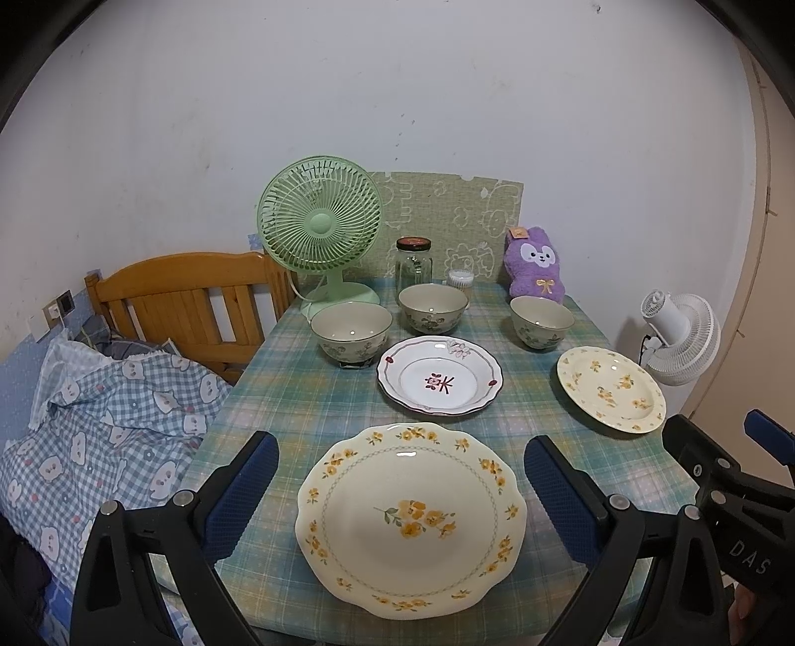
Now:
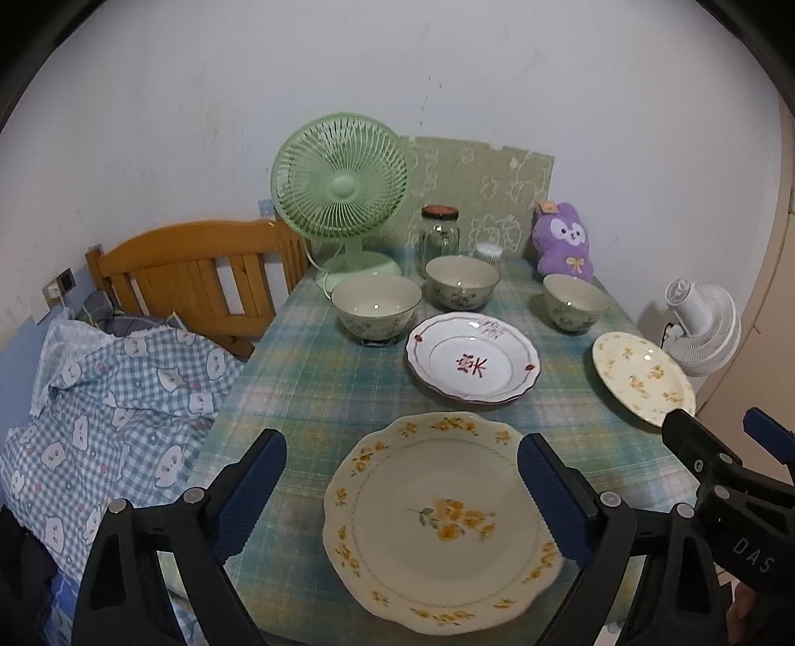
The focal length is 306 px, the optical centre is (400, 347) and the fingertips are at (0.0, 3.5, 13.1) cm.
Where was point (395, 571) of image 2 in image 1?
[360, 562]
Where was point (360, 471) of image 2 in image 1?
[331, 474]
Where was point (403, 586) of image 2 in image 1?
[367, 575]
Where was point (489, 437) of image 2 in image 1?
[449, 445]
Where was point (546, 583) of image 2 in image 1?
[501, 576]
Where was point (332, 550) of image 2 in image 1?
[302, 541]
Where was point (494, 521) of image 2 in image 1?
[454, 520]
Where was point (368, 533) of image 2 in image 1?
[336, 528]
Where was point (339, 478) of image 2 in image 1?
[311, 479]
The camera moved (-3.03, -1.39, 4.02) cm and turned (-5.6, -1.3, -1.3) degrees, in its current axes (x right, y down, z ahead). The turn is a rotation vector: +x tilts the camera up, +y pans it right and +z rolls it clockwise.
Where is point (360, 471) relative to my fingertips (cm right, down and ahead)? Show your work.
In image 1: (331, 474)
Lens distortion: too large to triangulate
Depth ~ 26.2 cm
Right of the camera ~ -3.7 cm
Down from the camera ~ 11.4 cm
From the fingertips = (right, down, depth) - fingertips = (-3.7, 11.4, 26.2) - (0.0, 3.5, 13.1) = (-3.7, 7.9, 13.1) cm
Would closing now pinch that exact spot? no
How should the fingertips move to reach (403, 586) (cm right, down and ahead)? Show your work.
In image 1: (367, 575)
Lens distortion: too large to triangulate
Depth ~ 18.8 cm
Right of the camera ~ 0.2 cm
Down from the camera ~ 19.0 cm
From the fingertips = (right, down, depth) - fingertips = (0.2, 19.0, 18.8) - (0.0, 3.5, 13.1) = (0.2, 15.5, 5.7) cm
Would closing now pinch that exact spot? no
